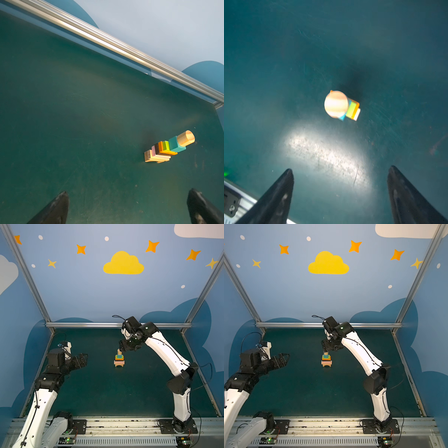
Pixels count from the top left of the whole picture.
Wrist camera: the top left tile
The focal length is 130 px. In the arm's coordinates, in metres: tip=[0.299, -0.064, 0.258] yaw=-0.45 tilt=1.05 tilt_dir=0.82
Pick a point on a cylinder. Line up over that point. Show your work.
Cylinder: at (185, 138)
Where the gripper would land: (76, 197)
Gap right in the picture: about 0.205 m
Gap up in the picture: about 0.112 m
Picture right, in the arm's axes = (cos(yaw), sin(yaw)) = (cos(-0.45), sin(-0.45)) = (0.900, -0.435)
Picture up, in the arm's axes = (-sin(yaw), cos(yaw)) = (0.435, 0.900)
Move = gap right * picture right + gap up * picture up = 0.205 * (0.900, -0.435) + 0.112 * (0.435, 0.900) = (0.233, 0.012) m
Goal = tip + move = (0.299, -0.064) + (0.233, 0.012) = (0.532, -0.052) m
Length of the move = sqrt(0.233^2 + 0.012^2) = 0.233 m
Lined up to begin with (within 0.02 m)? 0.233 >= 0.02, so no
